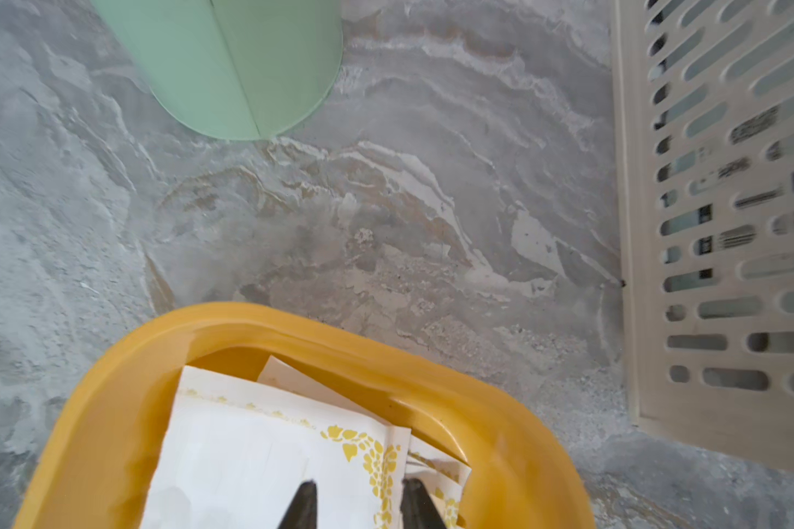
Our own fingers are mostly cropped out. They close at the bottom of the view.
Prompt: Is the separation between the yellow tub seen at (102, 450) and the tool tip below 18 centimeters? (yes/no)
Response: Yes

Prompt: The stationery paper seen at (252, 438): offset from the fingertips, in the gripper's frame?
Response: 4.5 centimeters left, 2.3 centimeters down and 4.1 centimeters forward

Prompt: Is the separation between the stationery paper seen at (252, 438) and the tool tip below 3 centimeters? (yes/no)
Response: No

